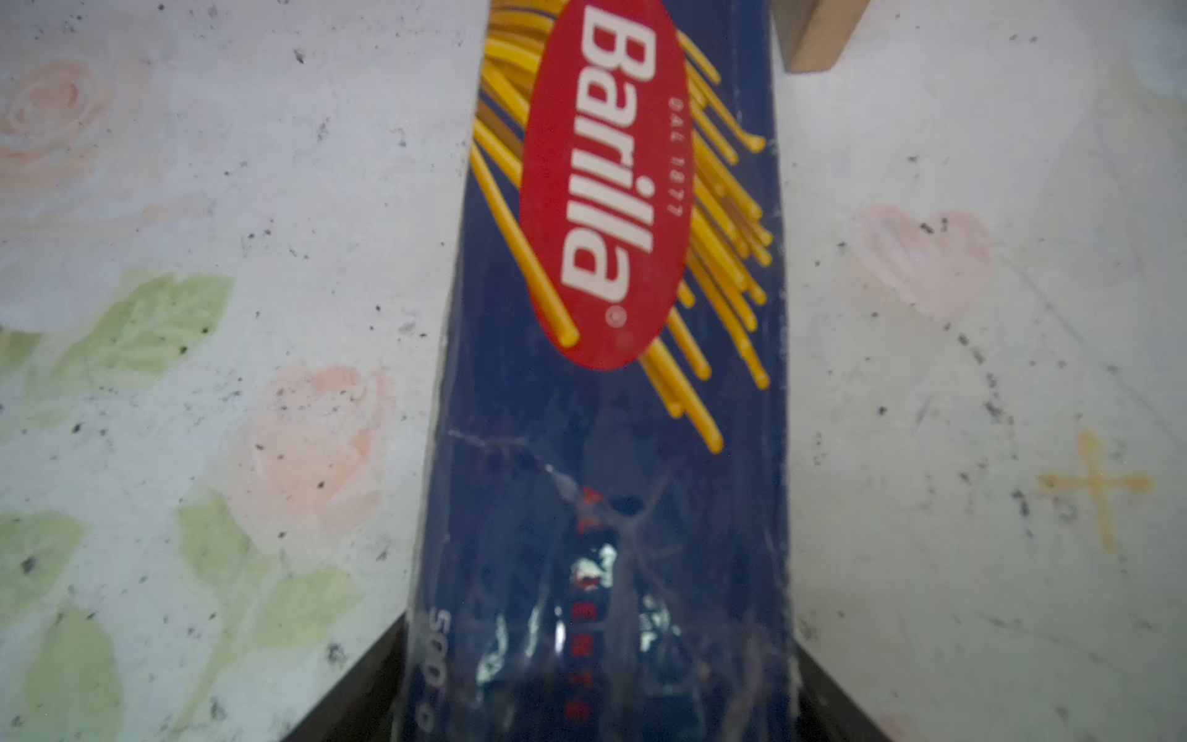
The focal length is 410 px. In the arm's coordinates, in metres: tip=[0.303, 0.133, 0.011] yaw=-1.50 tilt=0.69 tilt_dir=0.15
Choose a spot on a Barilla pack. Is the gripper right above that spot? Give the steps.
Barilla pack: pixel (599, 611)
Going straight down, the gripper lands at: (579, 622)
Offset right in the picture ≈ 0.005 m
Offset up in the picture ≈ 0.013 m
Picture right, in the arm's axes = (cos(yaw), sin(yaw)) = (cos(-1.50), sin(-1.50)) = (0.071, -0.997)
Picture up, in the arm's axes = (-sin(yaw), cos(yaw)) = (0.997, 0.071)
Move = offset right × picture right + offset up × picture up = 0.005 × (0.071, -0.997) + 0.013 × (0.997, 0.071) = (0.013, -0.004) m
Target = tip + move = (0.303, 0.133) + (0.013, -0.004) = (0.316, 0.129) m
Length of the move = √(0.013² + (-0.004)²) = 0.014 m
Lined up (within 0.02 m)? 0.014 < 0.02, so yes
